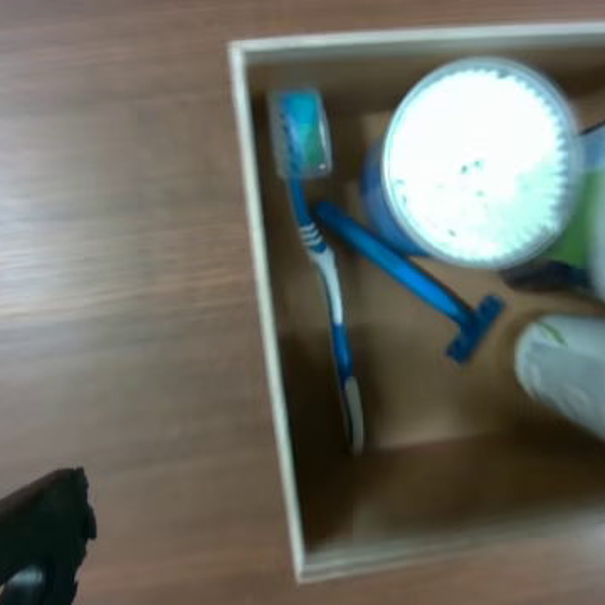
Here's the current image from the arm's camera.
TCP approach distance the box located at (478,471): 12.9 cm
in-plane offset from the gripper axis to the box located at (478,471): 6.0 cm to the right / 11.6 cm down
